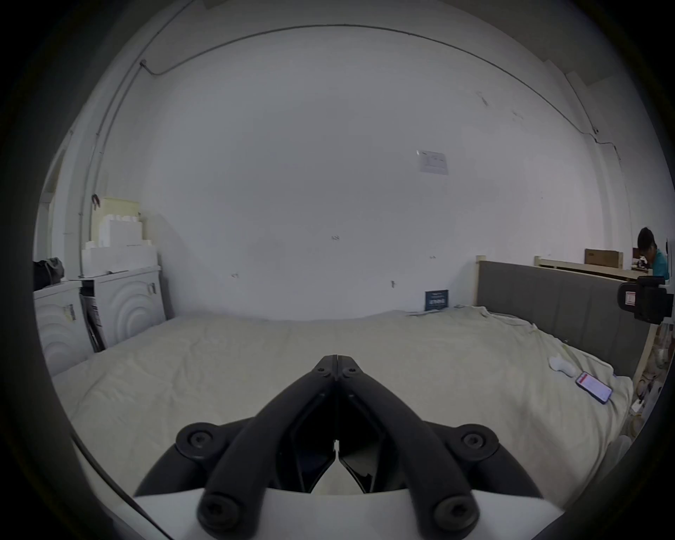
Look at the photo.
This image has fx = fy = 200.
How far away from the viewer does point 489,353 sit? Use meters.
0.548
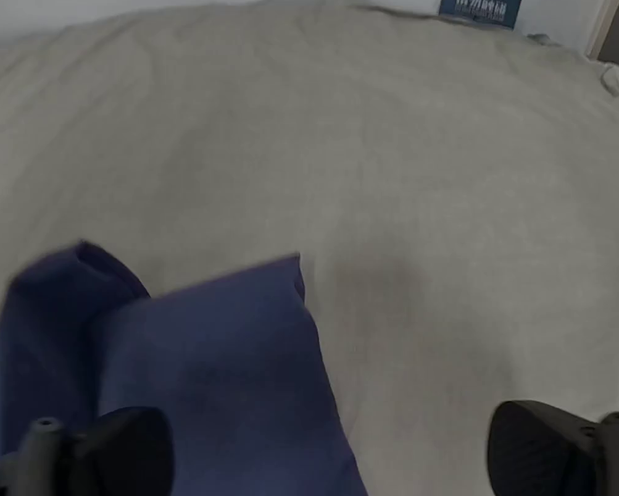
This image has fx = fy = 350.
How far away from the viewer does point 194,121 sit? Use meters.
0.273
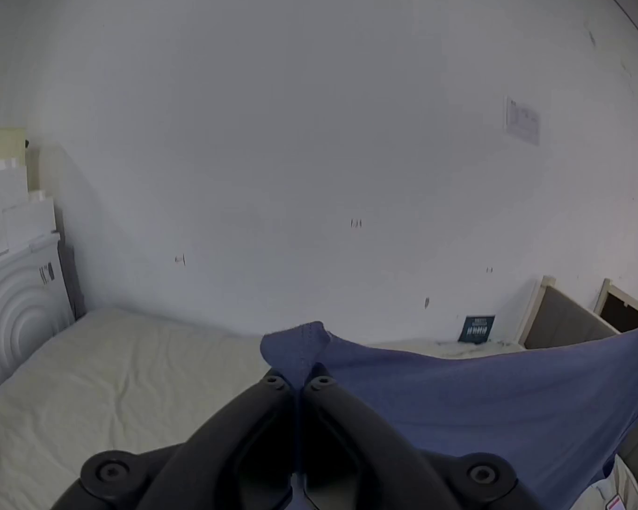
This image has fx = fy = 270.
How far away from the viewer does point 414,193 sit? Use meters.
0.872
